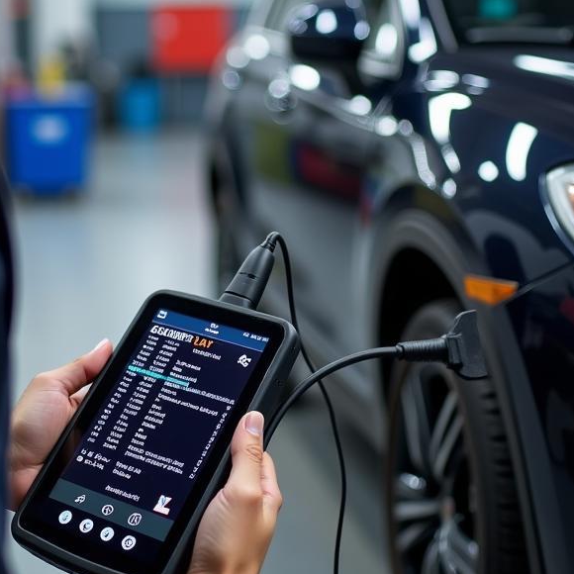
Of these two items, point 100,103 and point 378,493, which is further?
point 100,103

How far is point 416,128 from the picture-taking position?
6.53 feet

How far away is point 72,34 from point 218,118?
12.9 meters

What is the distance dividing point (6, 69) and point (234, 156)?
26.4 feet

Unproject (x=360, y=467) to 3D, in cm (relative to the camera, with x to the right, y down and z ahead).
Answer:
(20, 48, 299)

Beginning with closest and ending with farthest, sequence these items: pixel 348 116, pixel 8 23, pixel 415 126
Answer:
pixel 415 126 → pixel 348 116 → pixel 8 23

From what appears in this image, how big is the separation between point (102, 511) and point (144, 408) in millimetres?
111

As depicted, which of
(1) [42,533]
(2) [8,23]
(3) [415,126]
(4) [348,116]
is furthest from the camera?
(2) [8,23]

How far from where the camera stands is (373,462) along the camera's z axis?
3.01 m

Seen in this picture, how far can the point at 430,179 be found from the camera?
187cm

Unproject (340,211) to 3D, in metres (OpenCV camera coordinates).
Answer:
(0.12, -0.17, 2.46)

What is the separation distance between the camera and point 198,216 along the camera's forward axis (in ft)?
24.6

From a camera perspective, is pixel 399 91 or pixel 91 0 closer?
pixel 399 91

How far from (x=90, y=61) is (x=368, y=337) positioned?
1407 cm

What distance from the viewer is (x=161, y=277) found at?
5.39 m

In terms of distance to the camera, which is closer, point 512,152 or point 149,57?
point 512,152

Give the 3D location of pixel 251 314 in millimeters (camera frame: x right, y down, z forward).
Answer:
(-36, 27, 1106)

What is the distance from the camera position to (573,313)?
4.78 feet

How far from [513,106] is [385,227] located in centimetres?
45

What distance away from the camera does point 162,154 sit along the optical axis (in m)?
13.0

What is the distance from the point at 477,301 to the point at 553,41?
729 millimetres

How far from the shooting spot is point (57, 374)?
116cm

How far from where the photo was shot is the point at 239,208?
12.1 ft
